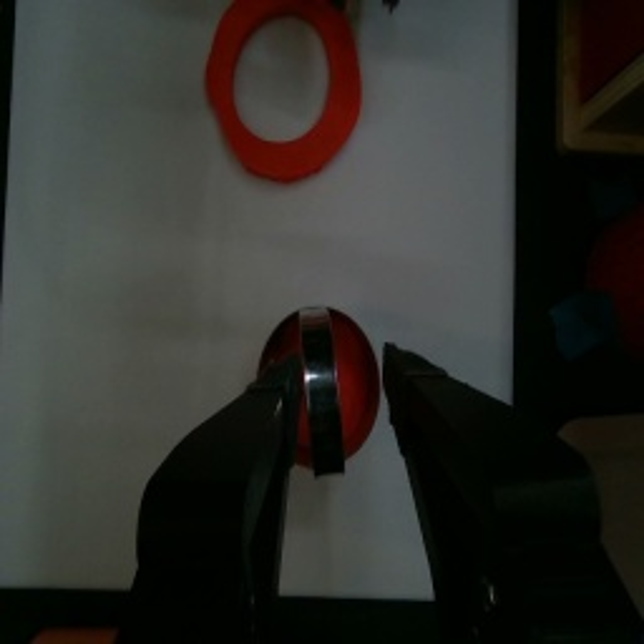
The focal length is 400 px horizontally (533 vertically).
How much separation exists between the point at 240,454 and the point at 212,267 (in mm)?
121

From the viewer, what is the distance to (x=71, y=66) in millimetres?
191

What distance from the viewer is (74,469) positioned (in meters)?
0.19

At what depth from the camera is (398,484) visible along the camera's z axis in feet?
0.65

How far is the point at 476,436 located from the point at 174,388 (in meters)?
0.15

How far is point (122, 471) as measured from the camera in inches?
7.37

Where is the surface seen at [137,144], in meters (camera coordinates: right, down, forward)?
(-0.089, -0.065, 0.191)

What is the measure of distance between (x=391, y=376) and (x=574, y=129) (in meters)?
0.15

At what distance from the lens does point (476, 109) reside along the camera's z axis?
0.20 metres

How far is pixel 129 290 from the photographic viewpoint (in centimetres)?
18.9

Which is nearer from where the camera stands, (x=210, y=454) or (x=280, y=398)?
(x=210, y=454)

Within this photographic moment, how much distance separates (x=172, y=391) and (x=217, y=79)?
0.12 meters

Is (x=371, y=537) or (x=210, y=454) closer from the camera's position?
(x=210, y=454)

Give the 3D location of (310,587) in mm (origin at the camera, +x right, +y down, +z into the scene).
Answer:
(-4, 98, 193)

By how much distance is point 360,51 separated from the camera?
19.7 centimetres

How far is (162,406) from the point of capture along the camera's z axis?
0.619 ft

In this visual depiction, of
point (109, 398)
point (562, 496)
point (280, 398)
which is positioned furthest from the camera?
point (109, 398)

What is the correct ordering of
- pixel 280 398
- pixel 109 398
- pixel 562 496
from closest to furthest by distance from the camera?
pixel 562 496 → pixel 280 398 → pixel 109 398

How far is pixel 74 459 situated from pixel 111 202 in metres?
0.09

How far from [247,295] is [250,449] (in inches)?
4.46

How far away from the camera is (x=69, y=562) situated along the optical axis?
0.608ft

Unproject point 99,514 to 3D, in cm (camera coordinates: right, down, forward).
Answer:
(-10.5, 6.9, 18.6)

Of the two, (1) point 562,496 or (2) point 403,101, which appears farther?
(2) point 403,101
